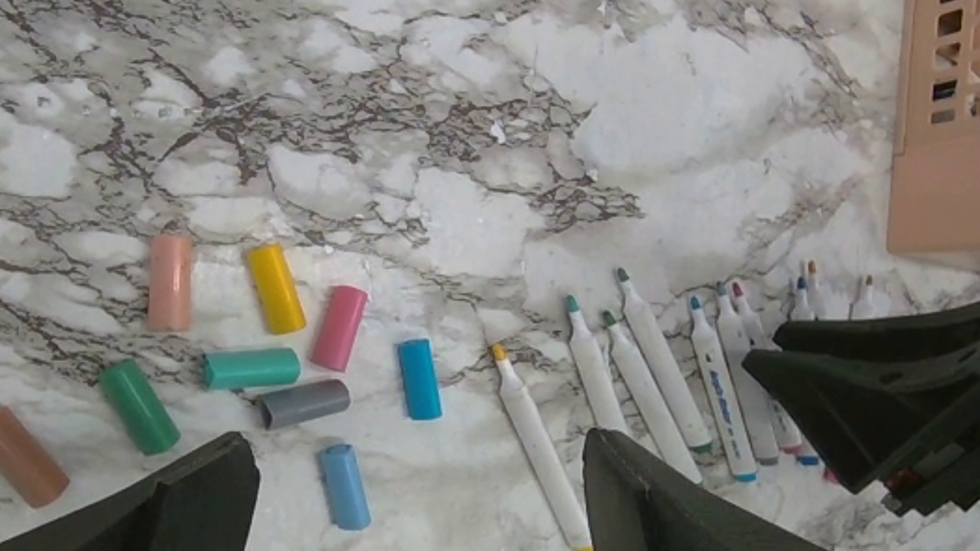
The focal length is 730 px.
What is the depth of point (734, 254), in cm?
39.3
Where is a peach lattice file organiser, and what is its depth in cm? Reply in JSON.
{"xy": [966, 191], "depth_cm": 44.0}
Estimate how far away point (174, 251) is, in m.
0.230
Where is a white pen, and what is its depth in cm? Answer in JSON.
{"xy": [514, 393], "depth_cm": 30.8}
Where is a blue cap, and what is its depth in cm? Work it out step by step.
Position in the image: (340, 467)
Endpoints: (334, 445), (354, 529)
Size in the image = √((354 - 334)² + (529 - 445)²) = 86 px
Physical size ≈ 3.2 cm
Depth = focal length × physical size / size in the image = 730 × 3.2 / 86 = 27.2 cm
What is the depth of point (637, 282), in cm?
35.5
